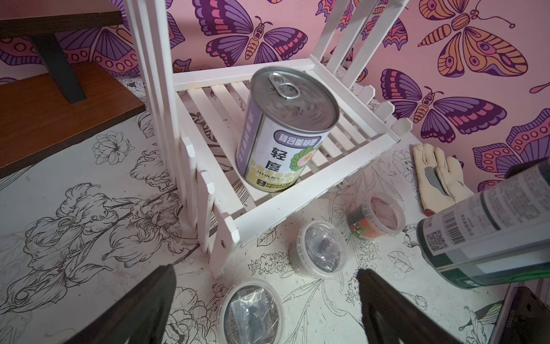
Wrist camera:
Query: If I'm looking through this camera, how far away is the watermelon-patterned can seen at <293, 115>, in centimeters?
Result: It's 14.3cm away.
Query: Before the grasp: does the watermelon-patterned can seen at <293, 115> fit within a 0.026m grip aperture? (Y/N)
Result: N
